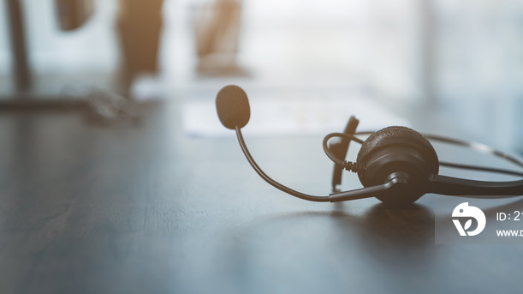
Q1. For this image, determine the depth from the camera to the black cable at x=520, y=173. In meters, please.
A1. 0.659 m

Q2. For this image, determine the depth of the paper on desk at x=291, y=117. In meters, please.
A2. 0.948 m

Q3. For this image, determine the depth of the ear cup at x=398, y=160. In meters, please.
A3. 0.578 m

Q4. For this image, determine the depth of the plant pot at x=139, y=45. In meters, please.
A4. 1.301 m

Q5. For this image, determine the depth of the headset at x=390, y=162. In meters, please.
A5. 0.581 m

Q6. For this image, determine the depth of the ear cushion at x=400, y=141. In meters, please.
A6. 0.585 m

